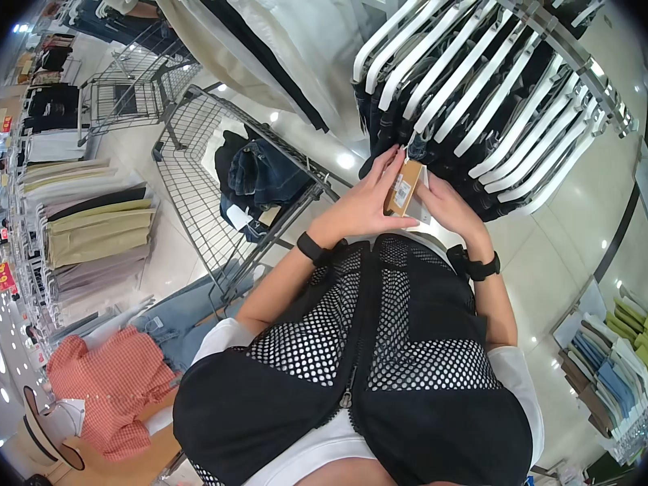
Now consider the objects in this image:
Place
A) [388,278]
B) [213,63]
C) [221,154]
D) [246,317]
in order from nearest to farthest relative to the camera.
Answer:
1. [388,278]
2. [246,317]
3. [213,63]
4. [221,154]

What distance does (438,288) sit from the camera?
0.328 m

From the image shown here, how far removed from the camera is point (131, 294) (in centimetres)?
200.7

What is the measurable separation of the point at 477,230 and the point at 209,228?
2.916ft

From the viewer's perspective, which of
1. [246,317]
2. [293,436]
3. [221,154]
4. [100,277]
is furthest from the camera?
[100,277]

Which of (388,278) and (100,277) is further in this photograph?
(100,277)

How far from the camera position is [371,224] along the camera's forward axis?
1.290ft

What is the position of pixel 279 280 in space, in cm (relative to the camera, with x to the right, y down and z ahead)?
(-7.5, 6.4, 41.3)

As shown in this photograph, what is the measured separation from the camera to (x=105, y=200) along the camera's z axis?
54.54 inches

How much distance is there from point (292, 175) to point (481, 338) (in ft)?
2.049

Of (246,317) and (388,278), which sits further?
(246,317)

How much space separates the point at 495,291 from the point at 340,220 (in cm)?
28.8

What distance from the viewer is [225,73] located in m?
0.619

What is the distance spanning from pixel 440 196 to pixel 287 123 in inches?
55.94

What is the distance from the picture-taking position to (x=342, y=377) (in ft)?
0.658

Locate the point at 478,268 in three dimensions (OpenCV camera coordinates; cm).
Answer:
(24.8, 4.0, 34.5)

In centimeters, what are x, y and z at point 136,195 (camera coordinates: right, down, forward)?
(-145.8, -38.5, 151.3)

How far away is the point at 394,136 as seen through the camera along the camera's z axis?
0.386m

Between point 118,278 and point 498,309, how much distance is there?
8.099 feet

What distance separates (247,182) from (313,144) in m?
0.729

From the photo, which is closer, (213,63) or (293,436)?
(293,436)

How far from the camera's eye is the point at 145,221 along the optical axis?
1.590m

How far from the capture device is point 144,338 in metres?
0.637
